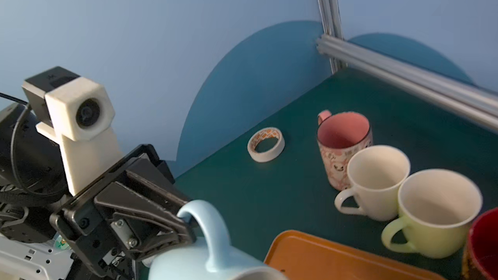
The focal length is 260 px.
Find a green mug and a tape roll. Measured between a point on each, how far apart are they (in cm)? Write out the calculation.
Green mug: at (440, 199), depth ≈ 34.4 cm
Tape roll: at (269, 133), depth ≈ 68.7 cm
Offset in the image plane ≈ 21.4 cm
Depth offset = 68.7 - 34.4 = 34.3 cm
Distance = √(offset in the image plane² + depth offset²) = √(21.4² + 34.3²) = 40.4 cm
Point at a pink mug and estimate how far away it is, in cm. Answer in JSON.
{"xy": [344, 131], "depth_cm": 46.4}
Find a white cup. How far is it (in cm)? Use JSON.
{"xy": [378, 169], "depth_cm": 40.8}
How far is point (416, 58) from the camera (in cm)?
53.7
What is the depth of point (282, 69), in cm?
74.3
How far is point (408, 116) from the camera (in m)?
0.55
